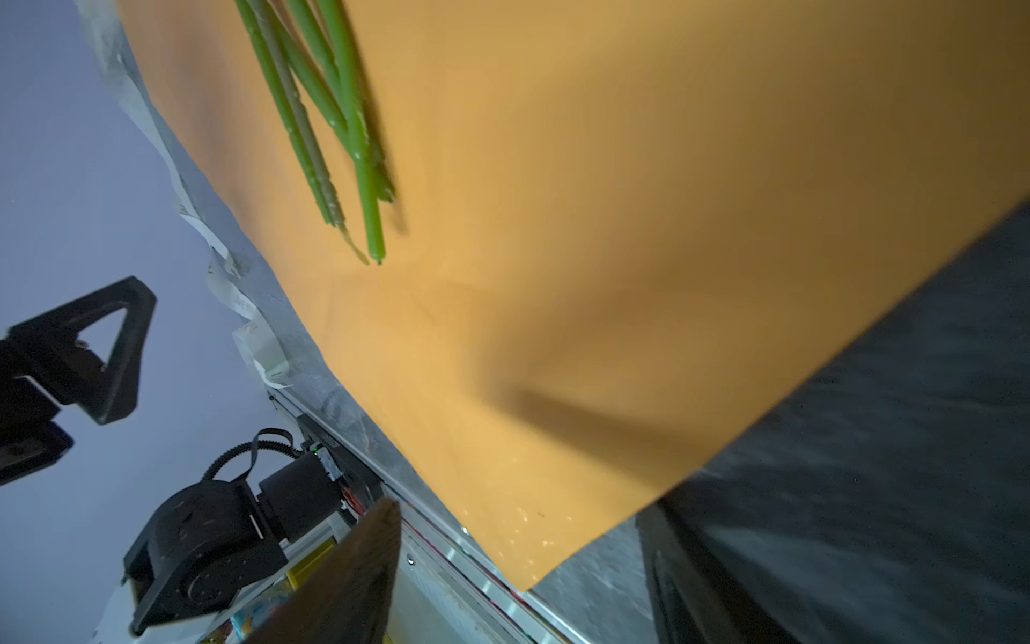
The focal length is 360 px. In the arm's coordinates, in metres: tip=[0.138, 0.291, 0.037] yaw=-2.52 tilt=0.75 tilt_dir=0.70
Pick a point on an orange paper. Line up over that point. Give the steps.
Orange paper: pixel (684, 182)
Going straight down, the gripper lands at: (567, 458)
Error right in the image ≈ 0.018 m
Error up in the image ≈ 0.078 m
Image right, in the arm's axes = (cos(yaw), sin(yaw)) = (cos(-2.52), sin(-2.52)) = (-0.813, -0.582)
Image up, in the arm's axes = (-sin(yaw), cos(yaw)) = (0.582, -0.813)
Move = error right · image right + error up · image up = 0.018 · (-0.813, -0.582) + 0.078 · (0.582, -0.813) = (0.031, -0.074) m
New position = tip + move = (0.138, 0.291) + (0.031, -0.074) = (0.169, 0.217) m
Length of the move = √(0.031² + (-0.074)²) = 0.080 m
Lined up before the move (within 0.02 m)? 0.080 ≥ 0.02, so no
